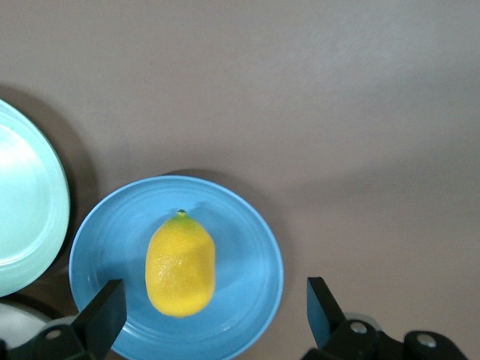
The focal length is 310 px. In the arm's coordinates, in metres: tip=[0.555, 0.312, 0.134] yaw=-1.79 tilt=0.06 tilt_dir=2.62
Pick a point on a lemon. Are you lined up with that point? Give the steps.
Lemon: pixel (181, 254)
Going straight down, the gripper lands at: (226, 212)
Error right in the image ≈ -0.034 m
Error up in the image ≈ -0.021 m
Image right, in the arm's axes = (cos(yaw), sin(yaw)) = (cos(-1.79), sin(-1.79)) = (-0.217, -0.976)
Image up, in the arm's axes = (-sin(yaw), cos(yaw)) = (0.976, -0.217)
Move = error right * image right + error up * image up = -0.034 * (-0.217, -0.976) + (-0.021) * (0.976, -0.217) = (-0.013, 0.038) m
Target = tip + move = (0.555, 0.312) + (-0.013, 0.038) = (0.542, 0.350) m
Length of the move = sqrt((-0.013)^2 + 0.038^2) = 0.040 m
Lined up (within 0.02 m)? 0.040 >= 0.02, so no
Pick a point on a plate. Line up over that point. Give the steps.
Plate: pixel (112, 240)
Going straight down, the gripper lands at: (226, 212)
Error right in the image ≈ -0.108 m
Error up in the image ≈ -0.027 m
Image right, in the arm's axes = (cos(yaw), sin(yaw)) = (cos(-1.79), sin(-1.79)) = (-0.217, -0.976)
Image up, in the arm's axes = (-sin(yaw), cos(yaw)) = (0.976, -0.217)
Move = error right * image right + error up * image up = -0.108 * (-0.217, -0.976) + (-0.027) * (0.976, -0.217) = (-0.003, 0.111) m
Target = tip + move = (0.555, 0.312) + (-0.003, 0.111) = (0.552, 0.423) m
Length of the move = sqrt((-0.003)^2 + 0.111^2) = 0.111 m
Lined up to begin with (within 0.02 m)? 0.111 >= 0.02, so no
